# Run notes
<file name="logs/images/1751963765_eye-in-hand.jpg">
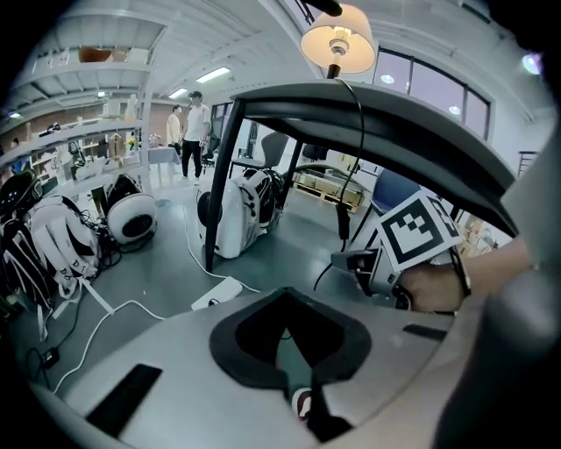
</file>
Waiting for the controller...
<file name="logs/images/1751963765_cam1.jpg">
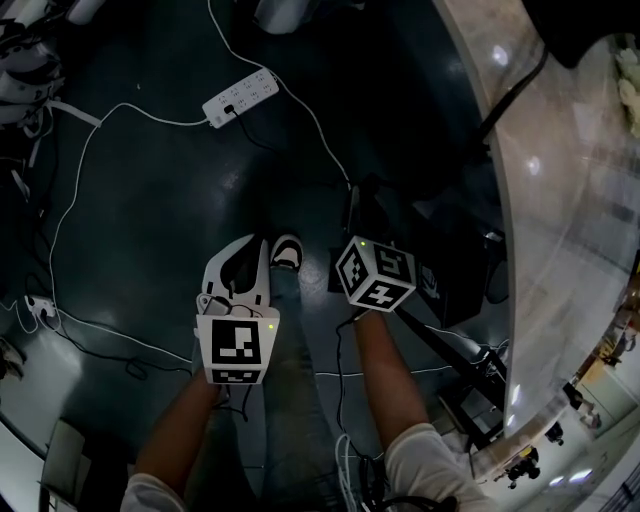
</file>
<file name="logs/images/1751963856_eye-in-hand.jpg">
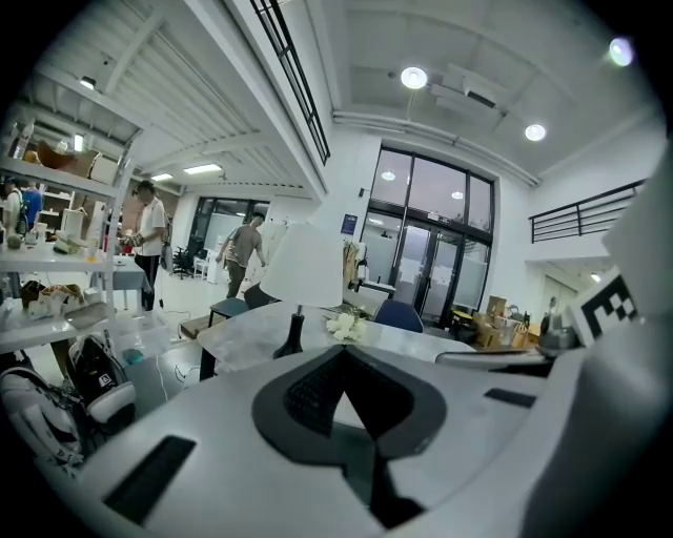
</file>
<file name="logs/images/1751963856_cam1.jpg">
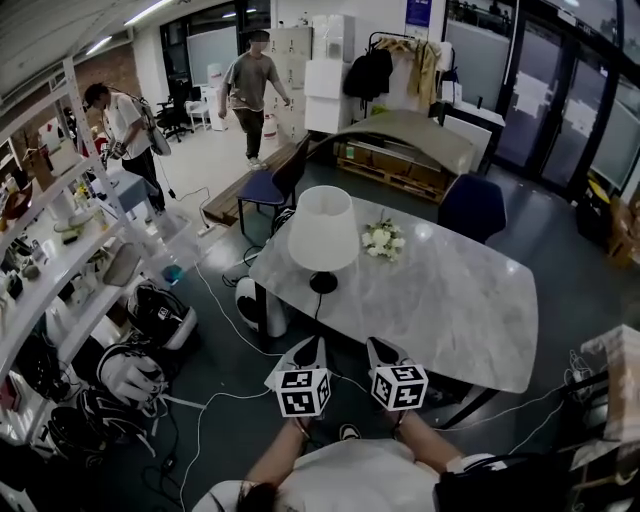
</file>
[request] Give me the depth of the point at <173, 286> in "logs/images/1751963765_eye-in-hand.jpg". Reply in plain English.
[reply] Somewhere near 18.9 inches.
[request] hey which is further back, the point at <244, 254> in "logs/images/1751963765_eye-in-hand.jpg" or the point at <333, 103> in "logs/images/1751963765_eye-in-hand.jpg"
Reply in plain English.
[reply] The point at <244, 254> in "logs/images/1751963765_eye-in-hand.jpg".
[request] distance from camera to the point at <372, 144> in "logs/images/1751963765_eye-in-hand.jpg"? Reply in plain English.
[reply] About 16.8 inches from the camera.
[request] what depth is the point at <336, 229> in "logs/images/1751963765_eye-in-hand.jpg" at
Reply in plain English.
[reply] Somewhere near 51.7 inches.
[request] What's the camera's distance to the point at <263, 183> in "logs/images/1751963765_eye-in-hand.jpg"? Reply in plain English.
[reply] Close to 29.9 inches.
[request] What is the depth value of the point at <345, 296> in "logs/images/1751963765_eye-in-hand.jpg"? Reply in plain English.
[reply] The depth is 25.1 inches.
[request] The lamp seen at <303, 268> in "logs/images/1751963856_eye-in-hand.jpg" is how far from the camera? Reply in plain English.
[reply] Roughly 13.1 inches from the viewpoint.
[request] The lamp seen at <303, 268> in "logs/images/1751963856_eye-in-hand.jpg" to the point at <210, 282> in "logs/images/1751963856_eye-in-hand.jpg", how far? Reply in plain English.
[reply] Roughly 184.9 inches.
